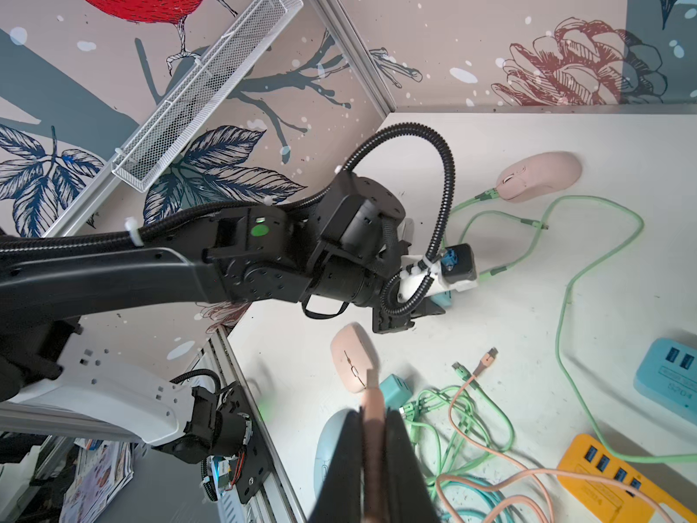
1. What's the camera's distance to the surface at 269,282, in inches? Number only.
10.6
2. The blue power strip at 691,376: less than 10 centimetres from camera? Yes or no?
no
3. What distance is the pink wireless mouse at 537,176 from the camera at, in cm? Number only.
40.0
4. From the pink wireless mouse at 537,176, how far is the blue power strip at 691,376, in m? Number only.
0.269
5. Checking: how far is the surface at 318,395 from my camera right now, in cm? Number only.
50.2
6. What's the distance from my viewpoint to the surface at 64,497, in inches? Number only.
34.1
